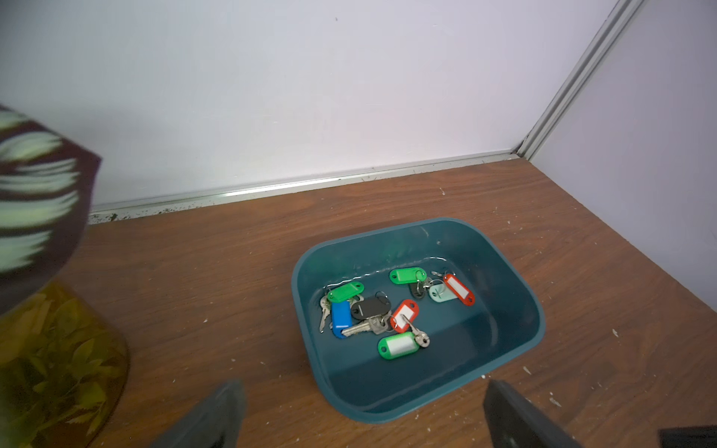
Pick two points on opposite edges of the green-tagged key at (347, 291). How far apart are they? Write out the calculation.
True span ≈ 4.7 cm
Edges: (329, 300), (362, 284)
Span in pixels = √((362 − 329)² + (300 − 284)²) = 37 px
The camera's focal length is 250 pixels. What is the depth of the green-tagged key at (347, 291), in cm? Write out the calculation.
Distance = focal length × true span / span in pixels = 250 × 4.7 / 37 = 31.8 cm
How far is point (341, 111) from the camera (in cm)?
39.7
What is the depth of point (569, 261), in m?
0.42
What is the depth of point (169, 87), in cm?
29.2
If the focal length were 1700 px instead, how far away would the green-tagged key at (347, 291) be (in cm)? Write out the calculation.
Distance = focal length × true span / span in pixels = 1700 × 4.7 / 37 = 215.9 cm
